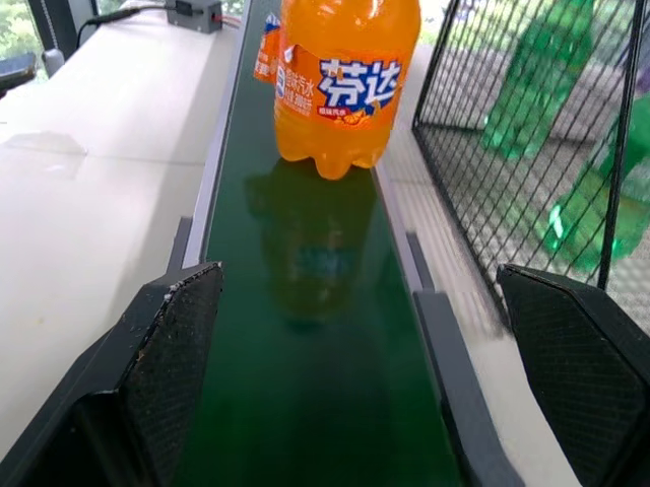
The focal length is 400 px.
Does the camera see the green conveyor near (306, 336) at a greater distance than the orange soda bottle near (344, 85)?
No.
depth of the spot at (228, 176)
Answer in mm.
The spot at (228, 176) sits about 217 mm away.
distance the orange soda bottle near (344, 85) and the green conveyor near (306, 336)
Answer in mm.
The distance is about 115 mm.
